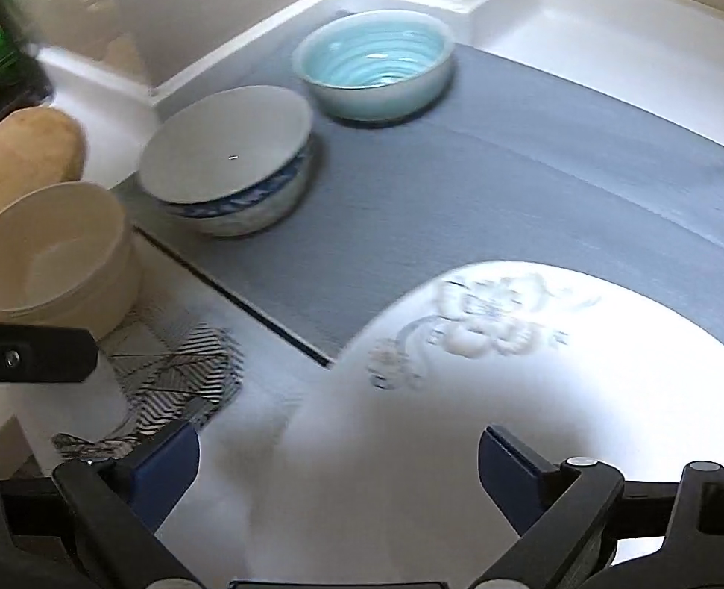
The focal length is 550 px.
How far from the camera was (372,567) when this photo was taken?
0.215 m

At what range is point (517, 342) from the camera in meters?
0.257

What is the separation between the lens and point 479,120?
0.392 metres

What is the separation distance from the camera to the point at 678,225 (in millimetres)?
308

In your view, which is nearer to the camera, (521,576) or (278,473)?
(521,576)

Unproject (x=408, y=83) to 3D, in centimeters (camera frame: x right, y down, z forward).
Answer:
(3.4, -14.6, 36.8)

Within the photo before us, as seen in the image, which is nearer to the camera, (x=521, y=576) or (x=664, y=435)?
(x=521, y=576)

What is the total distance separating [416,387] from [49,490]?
189mm

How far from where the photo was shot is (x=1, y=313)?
280 mm

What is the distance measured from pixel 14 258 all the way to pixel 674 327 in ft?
1.357

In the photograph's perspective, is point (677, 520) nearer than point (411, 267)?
Yes

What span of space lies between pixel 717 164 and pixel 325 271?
28.7 centimetres

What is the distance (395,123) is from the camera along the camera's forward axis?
406 millimetres

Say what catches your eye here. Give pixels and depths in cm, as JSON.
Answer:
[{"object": "mat", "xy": [606, 189], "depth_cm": 33.3}, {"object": "plate", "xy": [569, 398], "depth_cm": 24.5}]

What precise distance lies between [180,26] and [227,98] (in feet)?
0.315

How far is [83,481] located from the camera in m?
0.081

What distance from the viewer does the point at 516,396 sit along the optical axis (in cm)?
25.0

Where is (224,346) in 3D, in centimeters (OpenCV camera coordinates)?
(-7.8, 3.0, 31.3)
